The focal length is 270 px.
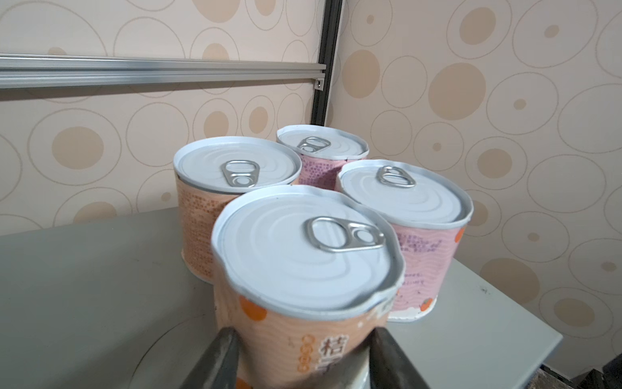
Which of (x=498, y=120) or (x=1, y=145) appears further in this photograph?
(x=498, y=120)

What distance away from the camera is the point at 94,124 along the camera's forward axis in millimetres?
368

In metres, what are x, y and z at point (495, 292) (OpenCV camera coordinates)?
(0.123, 0.061, 0.186)

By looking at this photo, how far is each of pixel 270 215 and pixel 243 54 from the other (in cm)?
49.1

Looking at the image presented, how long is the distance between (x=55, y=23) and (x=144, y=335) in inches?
14.63

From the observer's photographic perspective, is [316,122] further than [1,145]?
Yes

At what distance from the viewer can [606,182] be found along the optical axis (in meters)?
0.474

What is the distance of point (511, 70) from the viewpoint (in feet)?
1.647

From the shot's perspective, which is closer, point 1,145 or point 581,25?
point 1,145

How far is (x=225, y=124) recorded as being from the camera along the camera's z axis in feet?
1.783

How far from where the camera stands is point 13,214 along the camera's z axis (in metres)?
0.336

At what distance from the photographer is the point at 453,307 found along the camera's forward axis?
170 millimetres

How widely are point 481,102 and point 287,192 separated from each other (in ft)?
1.853

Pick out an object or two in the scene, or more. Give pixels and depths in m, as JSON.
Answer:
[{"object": "orange-labelled can", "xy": [308, 264], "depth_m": 0.095}]

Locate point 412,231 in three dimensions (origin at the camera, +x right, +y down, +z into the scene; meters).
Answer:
(0.046, 0.015, 0.124)

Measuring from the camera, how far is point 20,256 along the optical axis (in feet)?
0.510

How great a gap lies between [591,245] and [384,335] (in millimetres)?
647

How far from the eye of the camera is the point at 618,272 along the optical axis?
50.2 cm
